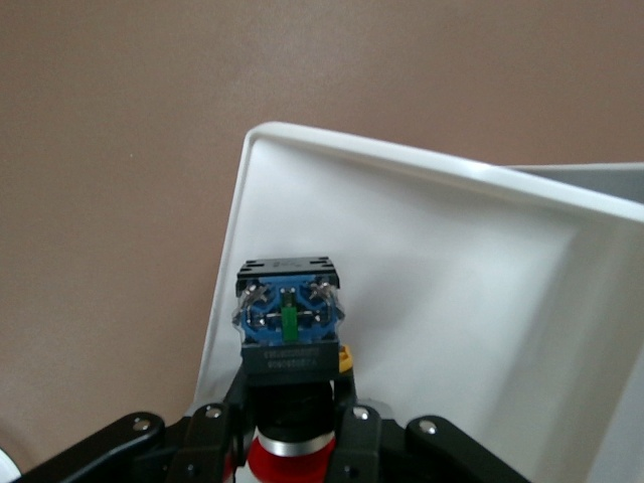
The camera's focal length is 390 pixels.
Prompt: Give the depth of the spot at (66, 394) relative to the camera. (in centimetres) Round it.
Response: about 33 centimetres

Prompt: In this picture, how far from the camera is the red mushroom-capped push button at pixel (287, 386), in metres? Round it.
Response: about 0.14 metres

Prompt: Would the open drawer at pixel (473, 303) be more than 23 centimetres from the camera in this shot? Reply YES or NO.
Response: NO

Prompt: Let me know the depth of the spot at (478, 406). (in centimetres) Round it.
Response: about 18 centimetres

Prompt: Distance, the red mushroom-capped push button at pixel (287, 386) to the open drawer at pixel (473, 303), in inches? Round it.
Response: about 3 inches

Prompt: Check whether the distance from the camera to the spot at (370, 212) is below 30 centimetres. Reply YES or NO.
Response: YES

